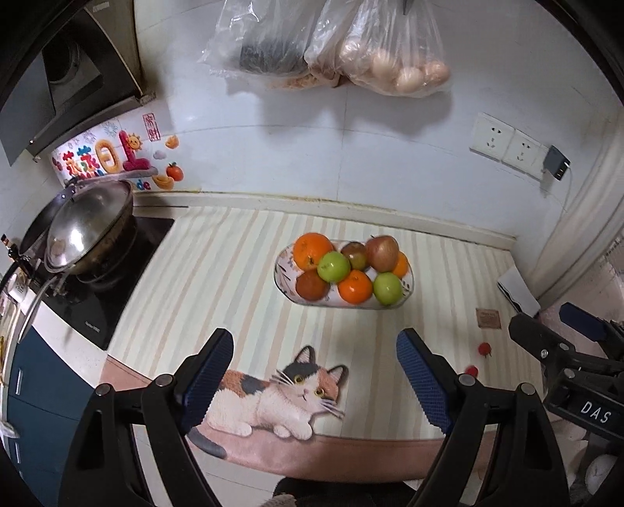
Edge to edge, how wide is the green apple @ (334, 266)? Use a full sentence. Side to side, the width of the green apple @ (334, 266) is about 53 mm.
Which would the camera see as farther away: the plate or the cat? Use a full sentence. Depth comparison of the plate and the cat: the farther is the plate.
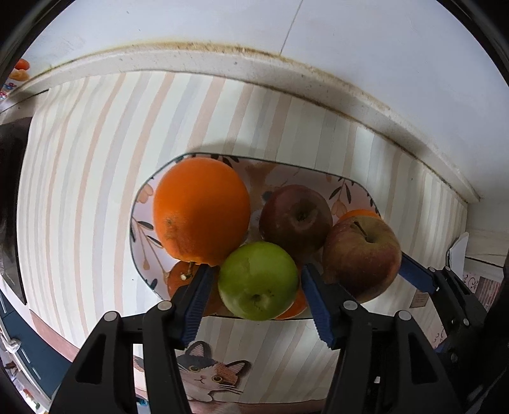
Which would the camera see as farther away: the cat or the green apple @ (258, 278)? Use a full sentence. Depth comparison of the cat and the green apple @ (258, 278): the farther is the cat.
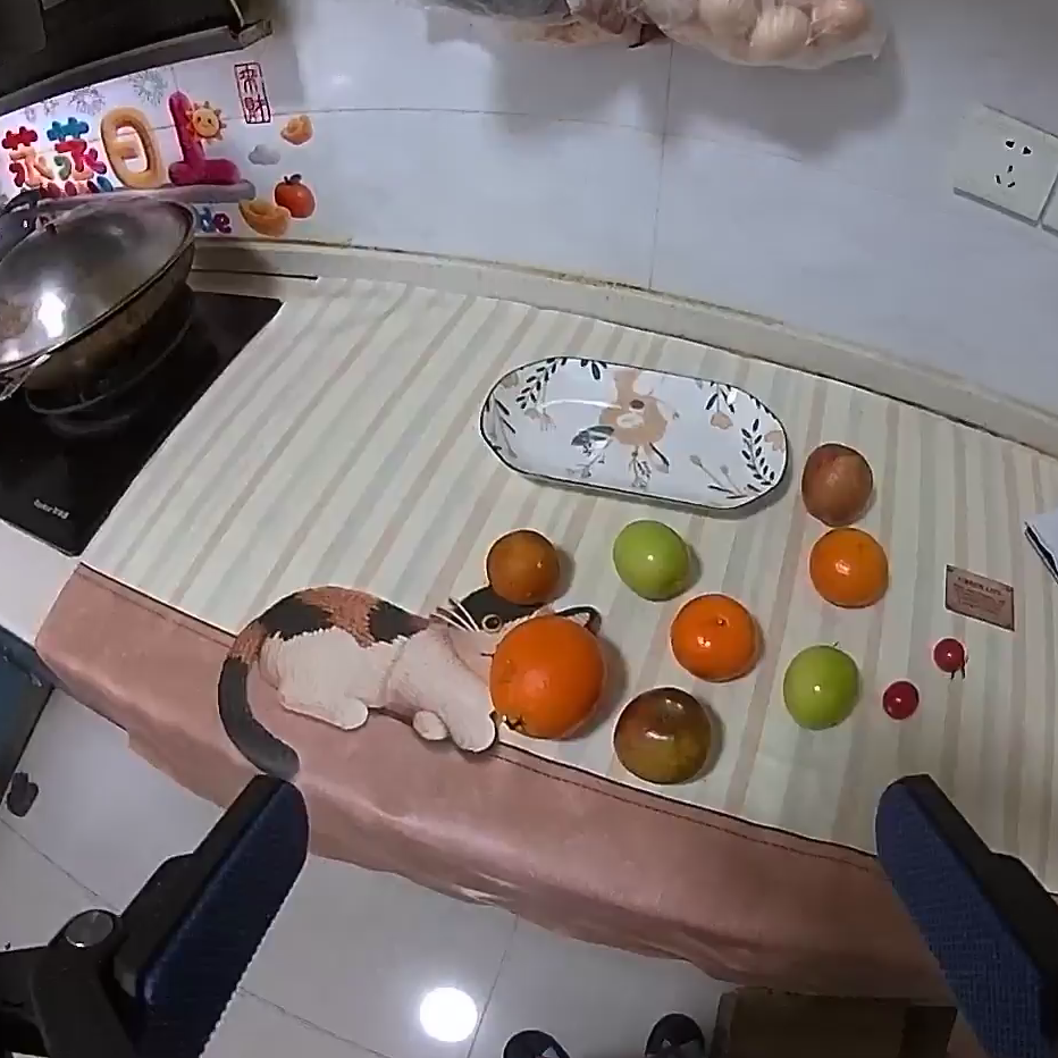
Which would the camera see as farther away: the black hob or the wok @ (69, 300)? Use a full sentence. Depth comparison of the black hob and the wok @ (69, 300): the farther is the black hob.
